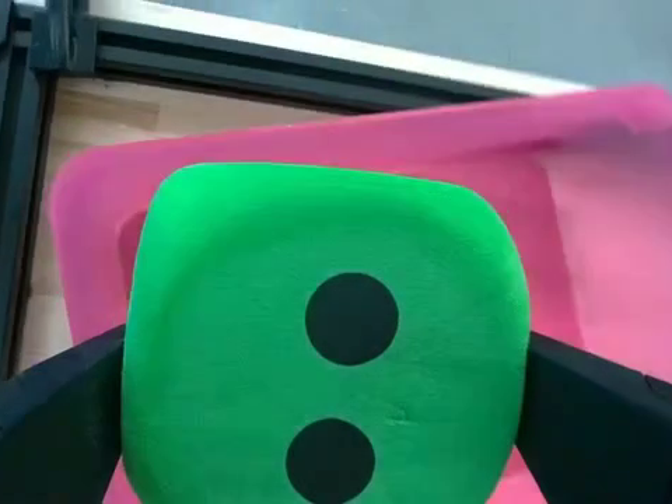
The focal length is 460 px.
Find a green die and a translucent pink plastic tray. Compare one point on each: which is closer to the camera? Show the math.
Green die: at (329, 328), depth ~ 7.9 cm
Translucent pink plastic tray: at (577, 160), depth ~ 23.5 cm
Depths: 7.9 < 23.5
Closer to the camera: green die
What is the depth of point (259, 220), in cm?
7.7
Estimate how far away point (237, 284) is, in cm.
7.8
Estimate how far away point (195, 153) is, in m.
0.159
